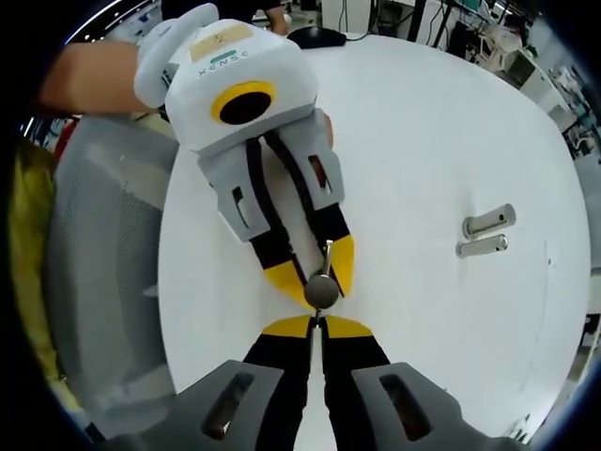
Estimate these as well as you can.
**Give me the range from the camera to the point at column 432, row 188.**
Approx. 0.179 meters.

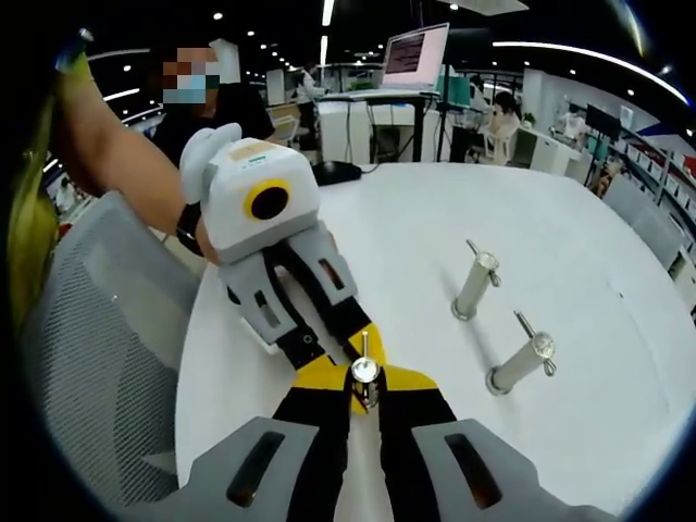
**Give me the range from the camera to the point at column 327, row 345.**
Approx. 0.178 meters.

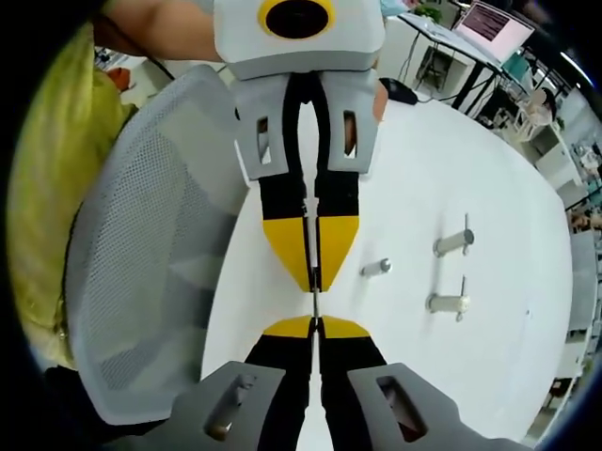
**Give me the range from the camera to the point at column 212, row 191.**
Approx. 0.240 meters.

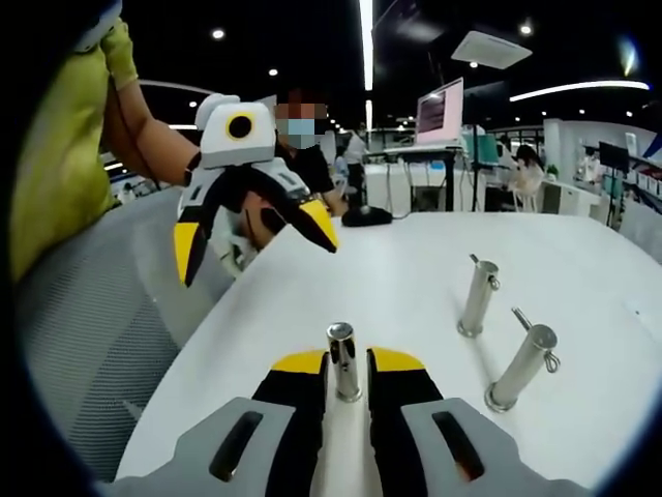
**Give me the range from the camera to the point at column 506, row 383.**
Approx. 0.085 meters.

